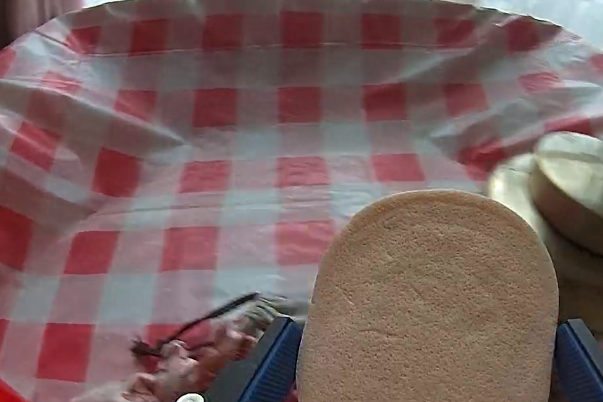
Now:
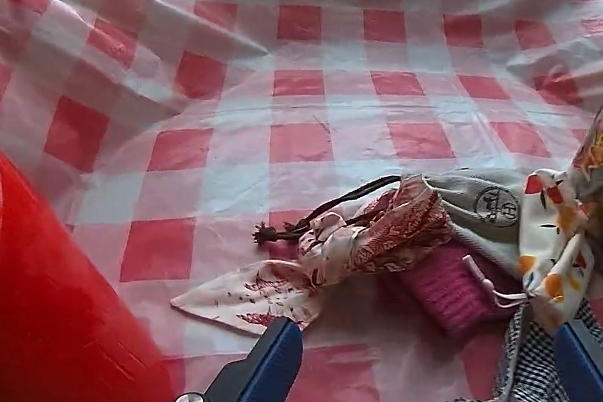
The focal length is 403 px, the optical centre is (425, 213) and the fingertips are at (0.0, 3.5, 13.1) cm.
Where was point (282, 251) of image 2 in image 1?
[153, 365]
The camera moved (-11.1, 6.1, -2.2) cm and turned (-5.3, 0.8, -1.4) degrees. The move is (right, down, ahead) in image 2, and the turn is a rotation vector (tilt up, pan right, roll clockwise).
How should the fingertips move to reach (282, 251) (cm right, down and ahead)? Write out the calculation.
Match in image 1: (153, 365)
Lens distortion: too large to triangulate
Depth ≈ 26.6 cm
Right of the camera ≈ -9.9 cm
Down from the camera ≈ 2.6 cm
Offset = (right, down, depth) − fingertips = (-9.9, 2.6, 26.6) − (0.0, 3.5, 13.1) = (-9.9, -0.9, 13.5) cm
Between the fingers? no
